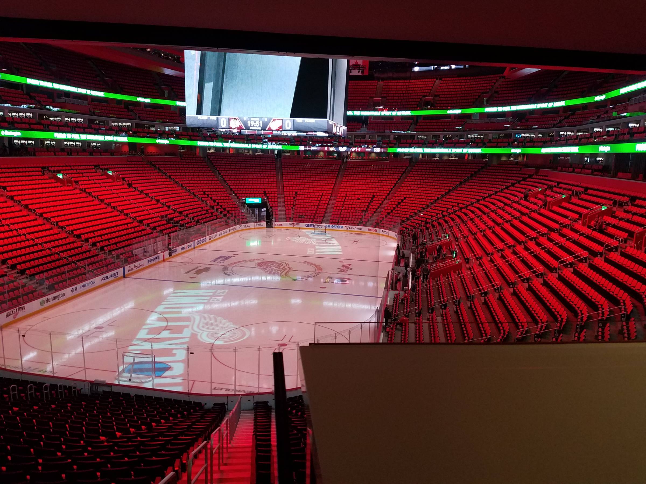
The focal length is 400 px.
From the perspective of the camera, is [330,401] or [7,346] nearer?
[330,401]

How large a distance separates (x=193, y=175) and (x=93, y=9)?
108ft

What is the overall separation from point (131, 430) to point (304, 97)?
13.3m

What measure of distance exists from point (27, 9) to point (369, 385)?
325 centimetres

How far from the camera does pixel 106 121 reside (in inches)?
1275

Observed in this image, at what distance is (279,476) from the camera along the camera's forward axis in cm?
136

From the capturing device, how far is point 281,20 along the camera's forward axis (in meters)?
2.73

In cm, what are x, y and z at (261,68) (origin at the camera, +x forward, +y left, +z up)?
(1459, 224, 631)

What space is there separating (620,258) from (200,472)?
1244 centimetres

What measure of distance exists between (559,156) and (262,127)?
24.3 meters

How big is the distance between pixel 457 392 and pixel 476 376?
0.18 m

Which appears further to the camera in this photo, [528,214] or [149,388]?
[528,214]

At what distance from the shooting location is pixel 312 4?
96.3 inches

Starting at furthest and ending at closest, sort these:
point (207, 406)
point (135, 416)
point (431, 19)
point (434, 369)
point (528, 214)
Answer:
1. point (528, 214)
2. point (207, 406)
3. point (135, 416)
4. point (431, 19)
5. point (434, 369)

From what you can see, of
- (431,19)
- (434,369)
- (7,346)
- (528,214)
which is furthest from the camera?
(528,214)

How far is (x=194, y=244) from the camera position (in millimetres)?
23969

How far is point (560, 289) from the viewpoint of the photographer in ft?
34.6

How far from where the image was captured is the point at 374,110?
125 feet

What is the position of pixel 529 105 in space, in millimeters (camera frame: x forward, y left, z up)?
(31125, -16045, 10575)

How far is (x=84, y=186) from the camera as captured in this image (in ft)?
78.2

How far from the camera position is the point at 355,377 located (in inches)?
85.0

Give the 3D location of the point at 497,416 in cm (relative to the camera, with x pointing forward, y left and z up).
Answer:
(188, -82, -82)

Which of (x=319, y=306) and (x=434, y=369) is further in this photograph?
(x=319, y=306)
